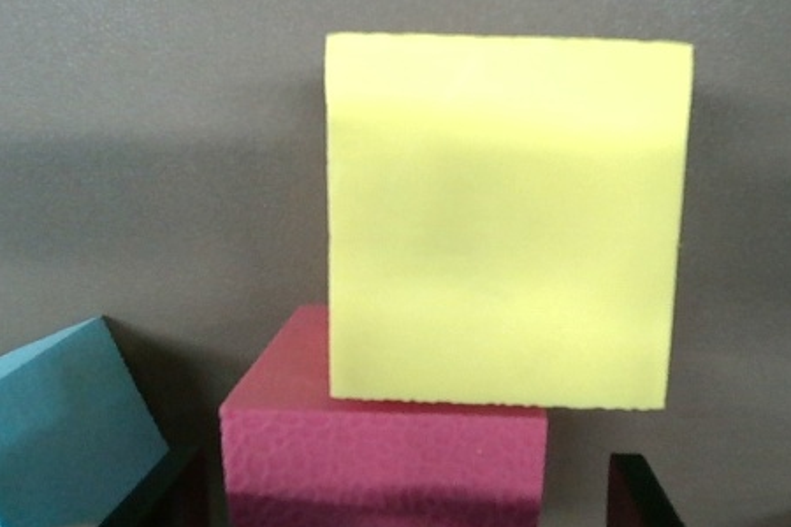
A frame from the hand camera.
What's the grasp width for the yellow block located at (507, 169)?
A. 3.1 centimeters B. 5.8 centimeters C. 0.9 centimeters D. 1.7 centimeters
B
Please tell me the depth of the blue block located at (18, 448) as seen from the camera.
A. 13.9 centimeters B. 26.6 centimeters
A
How far into the scene is the yellow block located at (507, 169), counting from the camera?
A. 11.1 centimeters B. 17.3 centimeters
A
Can you estimate how far the blue block located at (18, 448) is from the red block located at (385, 519)?
A. 7.9 centimeters B. 57.7 centimeters C. 29.7 centimeters D. 15.3 centimeters
A
